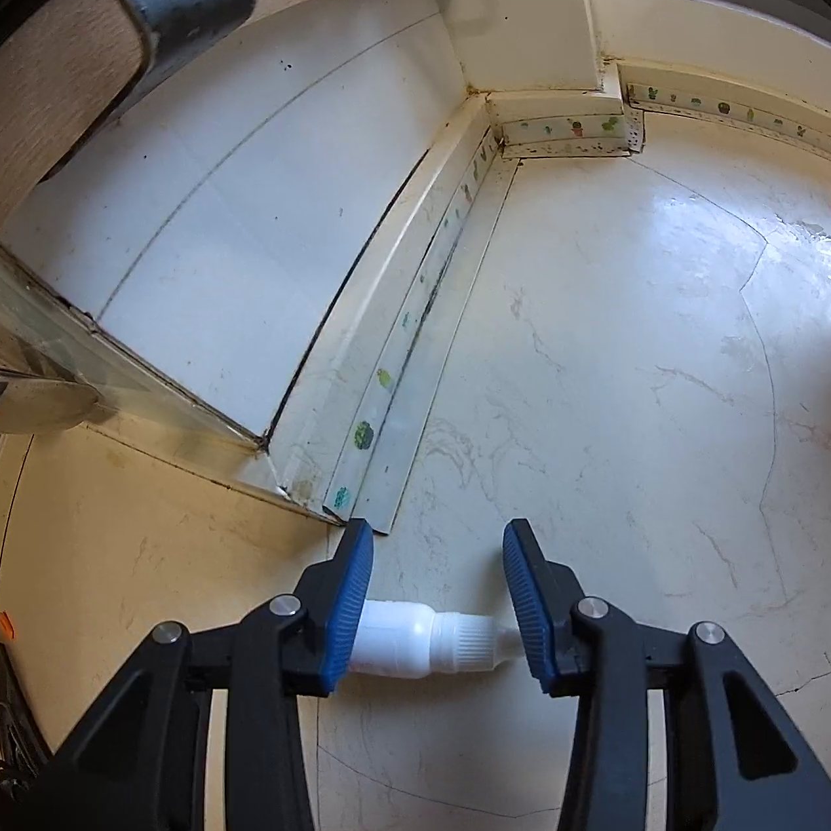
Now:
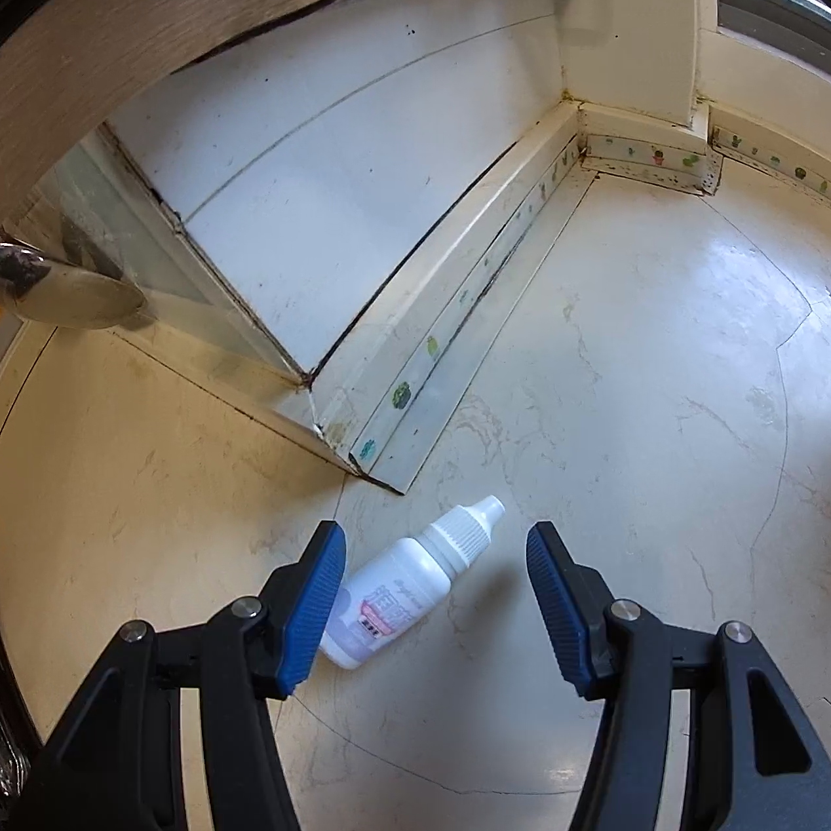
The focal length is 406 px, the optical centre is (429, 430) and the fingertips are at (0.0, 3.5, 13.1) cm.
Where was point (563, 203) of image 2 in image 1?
[490, 199]
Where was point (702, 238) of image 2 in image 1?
[639, 198]
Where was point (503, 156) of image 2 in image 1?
[417, 168]
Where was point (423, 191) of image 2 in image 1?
[337, 226]
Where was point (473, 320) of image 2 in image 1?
[421, 342]
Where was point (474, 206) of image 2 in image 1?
[397, 225]
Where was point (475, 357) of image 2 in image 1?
[431, 379]
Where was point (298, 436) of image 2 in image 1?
[272, 498]
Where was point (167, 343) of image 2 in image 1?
[132, 432]
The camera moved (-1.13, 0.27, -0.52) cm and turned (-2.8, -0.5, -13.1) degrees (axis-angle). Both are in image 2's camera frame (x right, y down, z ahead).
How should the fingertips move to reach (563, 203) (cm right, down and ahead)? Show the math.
Match in image 1: (490, 199)
Lens distortion: too large to triangulate
Estimated depth ~ 20.1 cm
Right of the camera ~ 7.8 cm
Down from the camera ~ -13.2 cm
Offset = (right, down, depth) - fingertips = (7.8, -13.2, 20.1) - (0.0, 3.5, 13.1) = (7.8, -16.7, 7.0) cm
Is that point where the fingertips would close? no
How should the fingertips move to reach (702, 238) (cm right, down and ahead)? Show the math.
Match in image 1: (639, 198)
Lens distortion: too large to triangulate
Estimated depth ~ 17.3 cm
Right of the camera ~ 15.5 cm
Down from the camera ~ -10.9 cm
Offset = (right, down, depth) - fingertips = (15.5, -10.9, 17.3) - (0.0, 3.5, 13.1) = (15.5, -14.4, 4.2) cm
Is that point where the fingertips would close? no
